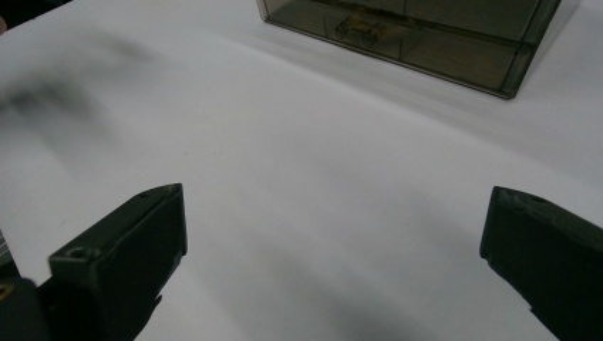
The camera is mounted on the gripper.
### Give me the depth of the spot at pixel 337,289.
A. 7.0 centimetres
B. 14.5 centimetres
B

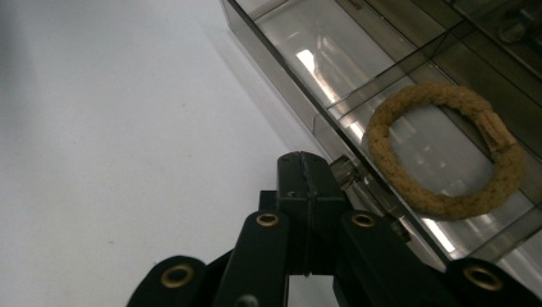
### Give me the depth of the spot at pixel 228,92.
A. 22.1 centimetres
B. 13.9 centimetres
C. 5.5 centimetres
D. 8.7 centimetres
B

